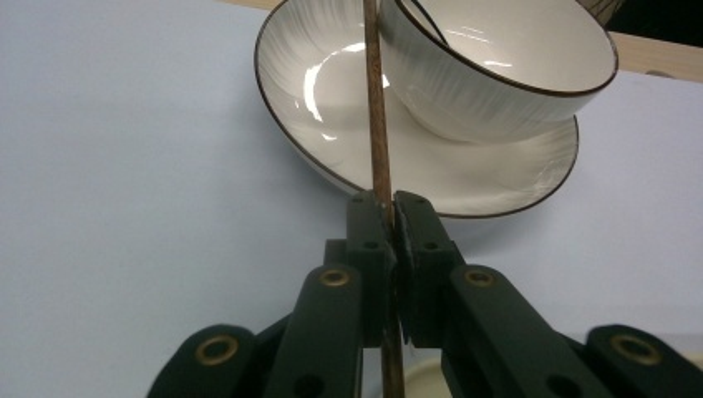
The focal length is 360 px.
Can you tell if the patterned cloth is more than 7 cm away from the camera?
I'd need a view that shows the patterned cloth, and this one doesn't.
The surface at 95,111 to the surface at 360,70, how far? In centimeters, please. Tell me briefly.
It's about 14.5 cm.
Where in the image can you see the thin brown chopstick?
377,123
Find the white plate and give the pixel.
332,92
